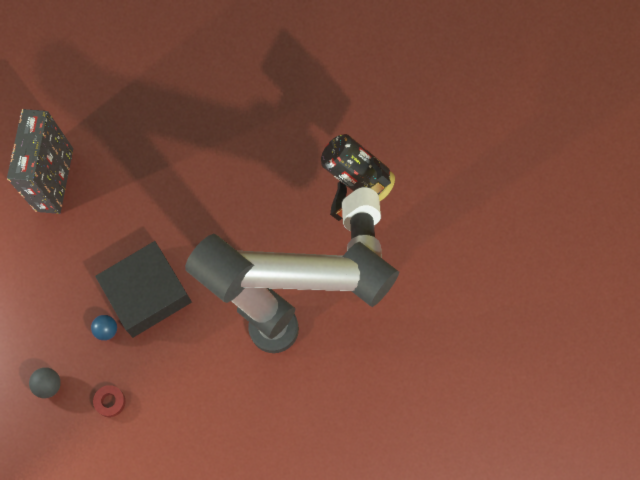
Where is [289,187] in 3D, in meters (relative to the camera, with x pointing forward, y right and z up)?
(2.615, -0.070, 0.120)

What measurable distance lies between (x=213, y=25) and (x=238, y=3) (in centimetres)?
8.3

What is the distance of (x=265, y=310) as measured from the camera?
2.23 m

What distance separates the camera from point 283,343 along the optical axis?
246.1cm

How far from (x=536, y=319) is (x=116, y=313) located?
909 mm

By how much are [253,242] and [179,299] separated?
0.22m

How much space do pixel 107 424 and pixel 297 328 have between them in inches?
18.06

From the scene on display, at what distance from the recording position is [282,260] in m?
1.97

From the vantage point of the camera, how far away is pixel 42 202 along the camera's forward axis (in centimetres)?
256.8

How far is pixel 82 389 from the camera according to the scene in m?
2.49

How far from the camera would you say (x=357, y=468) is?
7.868 feet

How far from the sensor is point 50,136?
99.23 inches

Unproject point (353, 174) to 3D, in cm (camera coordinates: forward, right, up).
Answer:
(223.4, 6.5, 12.8)

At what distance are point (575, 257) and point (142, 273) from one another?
951 millimetres

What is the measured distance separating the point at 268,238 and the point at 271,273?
24.44 inches

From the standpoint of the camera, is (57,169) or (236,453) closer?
(236,453)

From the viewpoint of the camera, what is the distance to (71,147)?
2.67m

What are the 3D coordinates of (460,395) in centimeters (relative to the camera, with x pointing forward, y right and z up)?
(243.3, 29.9, -33.1)

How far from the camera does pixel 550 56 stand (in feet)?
8.78
